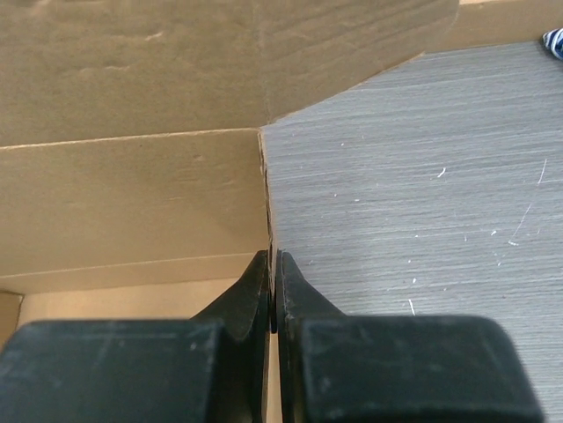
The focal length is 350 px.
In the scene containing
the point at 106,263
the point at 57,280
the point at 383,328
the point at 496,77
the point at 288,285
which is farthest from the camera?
the point at 496,77

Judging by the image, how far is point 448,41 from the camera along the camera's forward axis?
0.373 metres

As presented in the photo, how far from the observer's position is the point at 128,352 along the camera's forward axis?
3.3cm

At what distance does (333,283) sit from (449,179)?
153 millimetres

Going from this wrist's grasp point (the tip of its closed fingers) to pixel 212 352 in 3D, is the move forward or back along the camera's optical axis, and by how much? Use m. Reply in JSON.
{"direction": "back", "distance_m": 0.112}

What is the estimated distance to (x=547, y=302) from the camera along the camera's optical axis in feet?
0.948

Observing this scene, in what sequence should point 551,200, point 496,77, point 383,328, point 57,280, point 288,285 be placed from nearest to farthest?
point 383,328, point 288,285, point 57,280, point 551,200, point 496,77

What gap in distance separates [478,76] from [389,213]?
189 mm

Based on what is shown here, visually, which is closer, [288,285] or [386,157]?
[288,285]

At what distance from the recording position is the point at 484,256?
0.307 m

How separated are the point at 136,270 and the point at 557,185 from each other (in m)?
0.385

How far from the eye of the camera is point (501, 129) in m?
0.346

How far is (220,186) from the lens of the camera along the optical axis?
168mm

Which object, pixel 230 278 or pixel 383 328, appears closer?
pixel 383 328

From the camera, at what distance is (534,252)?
0.304 metres

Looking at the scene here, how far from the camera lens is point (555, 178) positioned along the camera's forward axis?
1.061ft

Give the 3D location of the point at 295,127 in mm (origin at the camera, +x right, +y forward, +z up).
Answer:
(20, 376, 96)

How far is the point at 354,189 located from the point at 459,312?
0.143 meters

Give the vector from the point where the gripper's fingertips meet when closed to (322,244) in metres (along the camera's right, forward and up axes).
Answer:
(0.045, 0.179, -0.010)

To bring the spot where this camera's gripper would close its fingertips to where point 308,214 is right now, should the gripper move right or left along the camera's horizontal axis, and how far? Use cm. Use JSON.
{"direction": "right", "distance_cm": 3.3}

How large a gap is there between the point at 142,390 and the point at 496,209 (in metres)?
0.363

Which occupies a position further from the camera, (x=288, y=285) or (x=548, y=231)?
(x=548, y=231)

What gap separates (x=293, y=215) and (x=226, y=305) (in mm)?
256

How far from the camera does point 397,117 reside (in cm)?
36.5

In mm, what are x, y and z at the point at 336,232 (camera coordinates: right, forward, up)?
(57, 331, -16)

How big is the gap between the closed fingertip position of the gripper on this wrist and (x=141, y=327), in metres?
0.116

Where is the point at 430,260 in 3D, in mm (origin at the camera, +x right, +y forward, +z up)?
(139, 312, -41)
